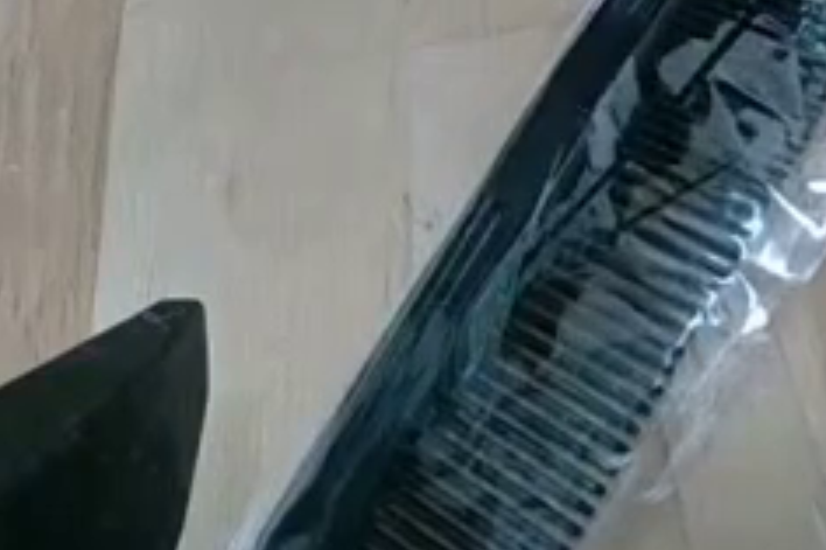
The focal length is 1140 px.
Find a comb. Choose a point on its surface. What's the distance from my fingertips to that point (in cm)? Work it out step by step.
Where the fingertips would meet: pixel (550, 352), depth ≈ 10.9 cm
Comb: pixel (666, 204), depth ≈ 12.5 cm
Forward = object depth - fingertip depth = 12.5 - 10.9 = 1.6 cm
Right of the fingertips ≈ 1.4 cm
Down from the fingertips ≈ -1.3 cm
Straight-line distance = √(forward² + right² + down²) = √(1.6² + 1.4² + (-1.3)²) = 2.5 cm
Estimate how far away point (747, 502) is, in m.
0.111
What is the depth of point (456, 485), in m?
0.121
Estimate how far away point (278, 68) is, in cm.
15.2
